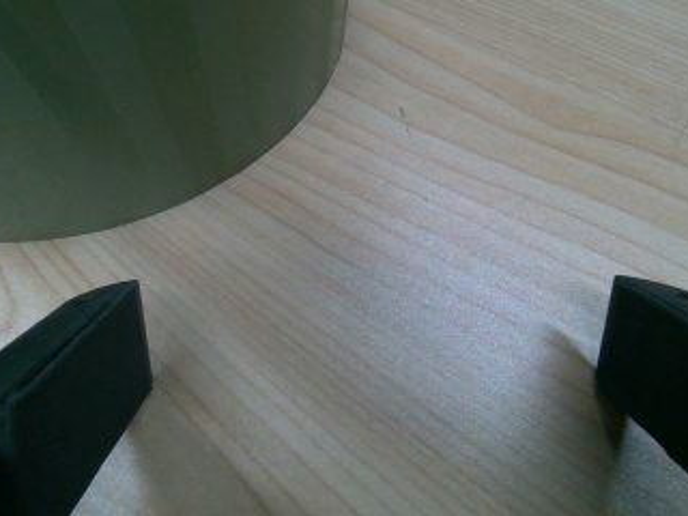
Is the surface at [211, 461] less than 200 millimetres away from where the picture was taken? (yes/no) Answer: Yes.
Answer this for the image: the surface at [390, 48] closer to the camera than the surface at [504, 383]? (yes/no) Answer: No.
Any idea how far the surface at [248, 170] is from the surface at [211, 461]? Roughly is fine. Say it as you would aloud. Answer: Sixty-nine millimetres.
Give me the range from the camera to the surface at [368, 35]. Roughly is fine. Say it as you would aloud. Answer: One hundred forty-four millimetres.
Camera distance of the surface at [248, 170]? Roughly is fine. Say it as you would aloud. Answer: One hundred nineteen millimetres.
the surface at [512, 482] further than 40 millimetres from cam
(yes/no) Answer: Yes.
